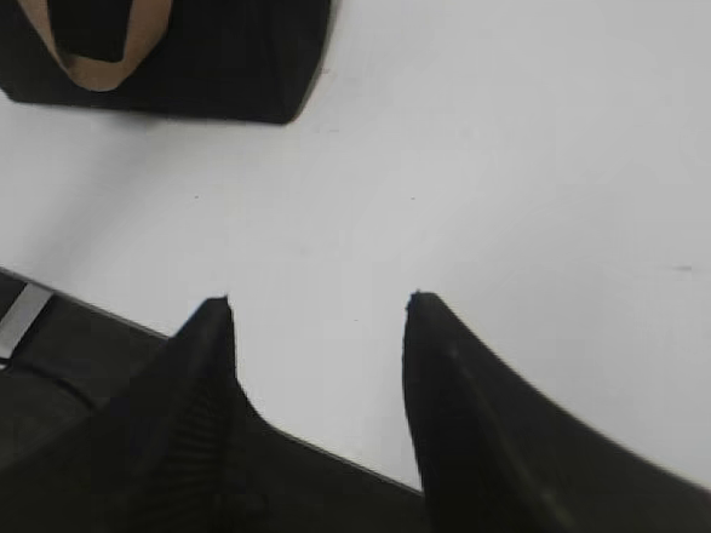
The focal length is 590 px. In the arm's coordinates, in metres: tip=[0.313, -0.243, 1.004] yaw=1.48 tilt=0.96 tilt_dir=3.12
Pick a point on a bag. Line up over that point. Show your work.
Bag: at (214, 36)
Spot straight below the gripper: (359, 481)
Error right in the image ≈ -0.077 m
Error up in the image ≈ 0.257 m
Image right, in the arm's axes = (cos(yaw), sin(yaw)) = (cos(1.48), sin(1.48)) = (0.091, 0.996)
Image up, in the arm's axes = (-sin(yaw), cos(yaw)) = (-0.996, 0.091)
Move = error right · image right + error up · image up = -0.077 · (0.091, 0.996) + 0.257 · (-0.996, 0.091) = (-0.263, -0.053) m
Target = tip + move = (0.313, -0.243) + (-0.263, -0.053) = (0.050, -0.296) m
Length of the move = √((-0.263)² + (-0.053)²) = 0.268 m
Lined up before the move (within 0.02 m)? 0.268 ≥ 0.02, so no
